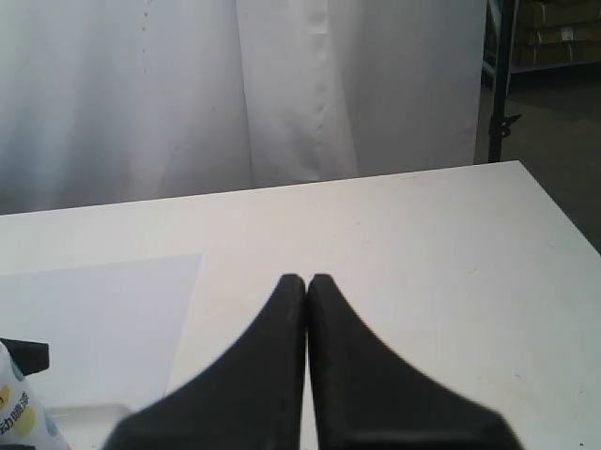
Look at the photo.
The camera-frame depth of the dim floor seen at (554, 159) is 233.5 cm.
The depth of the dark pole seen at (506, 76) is 89.5 cm.
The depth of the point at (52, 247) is 59.8 cm.
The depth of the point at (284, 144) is 80.7 cm.
